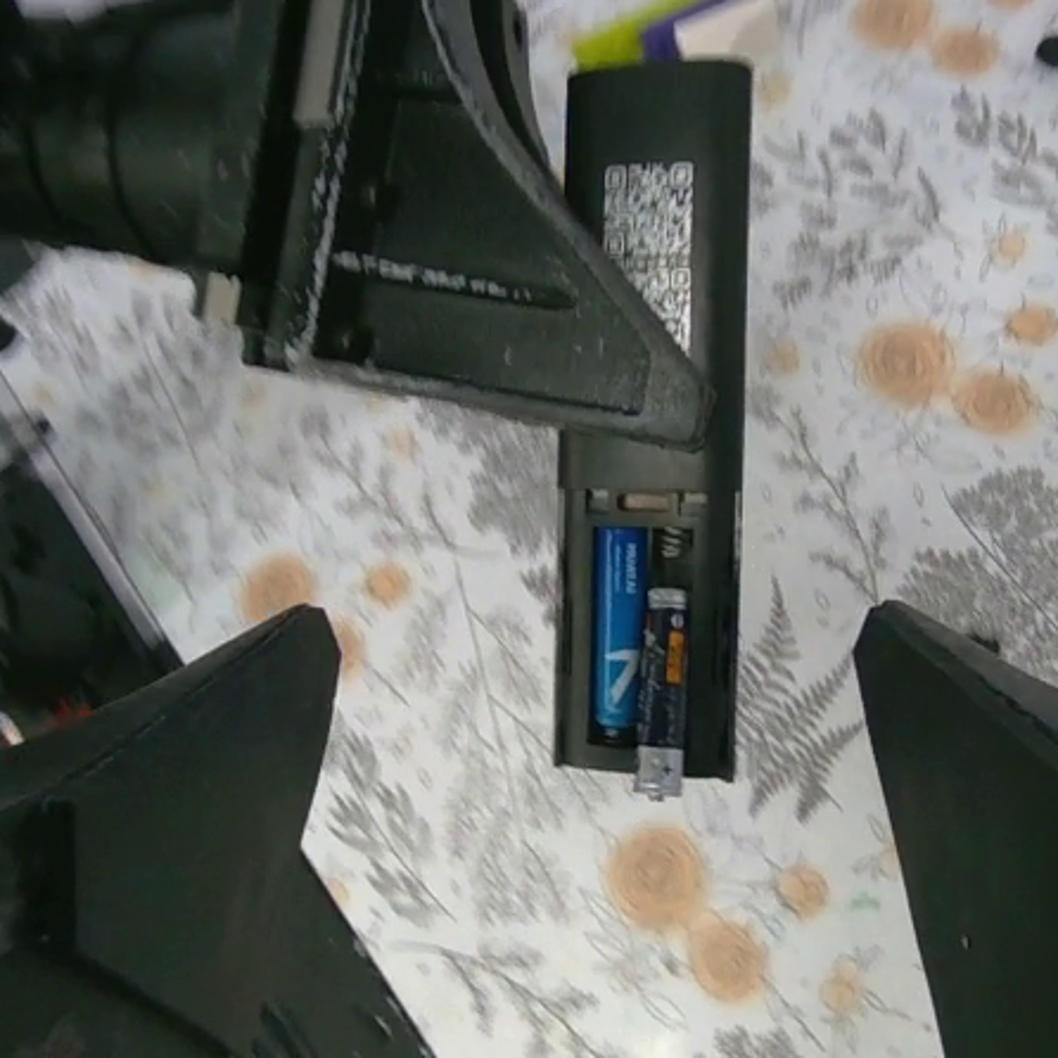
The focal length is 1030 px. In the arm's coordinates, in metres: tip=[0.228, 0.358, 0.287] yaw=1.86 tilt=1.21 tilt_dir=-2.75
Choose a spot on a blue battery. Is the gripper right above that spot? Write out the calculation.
Blue battery: at (620, 627)
Going straight down, the gripper lands at: (678, 690)
Error right in the image ≈ -0.011 m
Error up in the image ≈ 0.013 m
Image right, in the arm's axes = (cos(yaw), sin(yaw)) = (cos(1.86), sin(1.86)) = (-0.285, 0.958)
Image up, in the arm's axes = (-sin(yaw), cos(yaw)) = (-0.958, -0.285)
Move = error right · image right + error up · image up = -0.011 · (-0.285, 0.958) + 0.013 · (-0.958, -0.285) = (-0.009, -0.014) m
Goal = tip + move = (0.228, 0.358) + (-0.009, -0.014) = (0.219, 0.344) m
Length of the move = √((-0.009)² + (-0.014)²) = 0.017 m
Lined up (within 0.02 m)? 0.017 < 0.02, so yes
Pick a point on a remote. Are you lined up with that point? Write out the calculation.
Remote: at (653, 228)
Going straight down, the gripper lands at: (678, 690)
Error right in the image ≈ 0.002 m
Error up in the image ≈ 0.089 m
Image right, in the arm's axes = (cos(yaw), sin(yaw)) = (cos(1.86), sin(1.86)) = (-0.285, 0.958)
Image up, in the arm's axes = (-sin(yaw), cos(yaw)) = (-0.958, -0.285)
Move = error right · image right + error up · image up = 0.002 · (-0.285, 0.958) + 0.089 · (-0.958, -0.285) = (-0.086, -0.023) m
Goal = tip + move = (0.228, 0.358) + (-0.086, -0.023) = (0.142, 0.335) m
Length of the move = √((-0.086)² + (-0.023)²) = 0.089 m
Lined up (within 0.02 m)? 0.089 ≥ 0.02, so no
